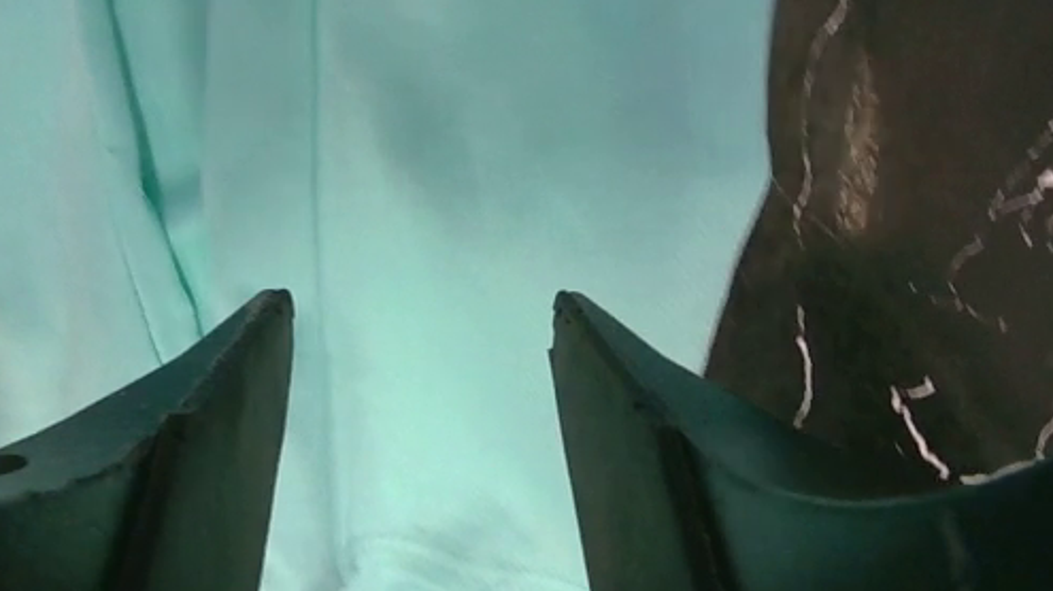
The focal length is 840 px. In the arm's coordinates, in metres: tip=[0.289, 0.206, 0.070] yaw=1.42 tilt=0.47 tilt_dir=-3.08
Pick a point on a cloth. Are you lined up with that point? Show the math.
Cloth: at (160, 3)
Where the gripper would land: (442, 199)
Offset right in the image ≈ -0.063 m
Offset up in the image ≈ 0.046 m
Image right, in the arm's axes = (cos(yaw), sin(yaw)) = (cos(1.42), sin(1.42)) = (0.150, 0.989)
Image up, in the arm's axes = (-sin(yaw), cos(yaw)) = (-0.989, 0.150)
Move = offset right × image right + offset up × image up = -0.063 × (0.150, 0.989) + 0.046 × (-0.989, 0.150) = (-0.055, -0.055) m
Target = tip + move = (0.289, 0.206) + (-0.055, -0.055) = (0.234, 0.151) m
Distance to move = √((-0.055)² + (-0.055)²) = 0.078 m
Lined up (within 0.02 m)? 0.078 ≥ 0.02, so no
